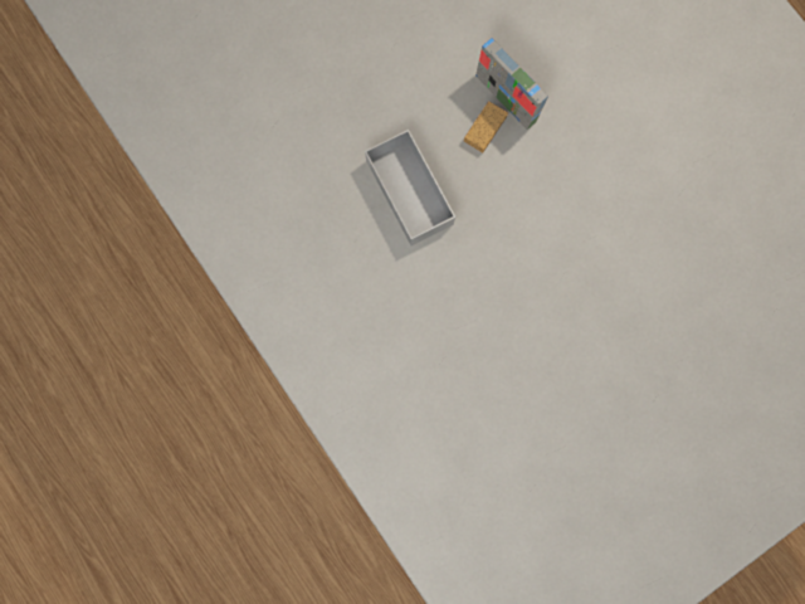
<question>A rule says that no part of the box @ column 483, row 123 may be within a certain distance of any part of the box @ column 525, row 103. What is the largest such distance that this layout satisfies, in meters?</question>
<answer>0.008</answer>
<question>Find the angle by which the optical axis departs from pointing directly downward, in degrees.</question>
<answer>8</answer>
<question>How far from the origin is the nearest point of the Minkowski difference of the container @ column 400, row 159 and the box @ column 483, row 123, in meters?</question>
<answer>0.062</answer>
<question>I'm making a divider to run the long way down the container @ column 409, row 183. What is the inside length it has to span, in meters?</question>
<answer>0.122</answer>
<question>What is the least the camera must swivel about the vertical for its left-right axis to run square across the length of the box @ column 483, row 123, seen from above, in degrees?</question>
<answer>35</answer>
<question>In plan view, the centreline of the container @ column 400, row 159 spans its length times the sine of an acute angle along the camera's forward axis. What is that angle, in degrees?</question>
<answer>63</answer>
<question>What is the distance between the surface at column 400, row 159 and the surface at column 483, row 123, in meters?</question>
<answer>0.114</answer>
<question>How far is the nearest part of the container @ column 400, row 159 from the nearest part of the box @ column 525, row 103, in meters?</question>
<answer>0.123</answer>
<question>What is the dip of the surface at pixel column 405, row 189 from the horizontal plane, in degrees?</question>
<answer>0</answer>
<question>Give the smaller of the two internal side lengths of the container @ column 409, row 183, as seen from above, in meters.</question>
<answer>0.057</answer>
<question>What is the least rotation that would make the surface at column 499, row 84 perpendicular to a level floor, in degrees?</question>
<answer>0</answer>
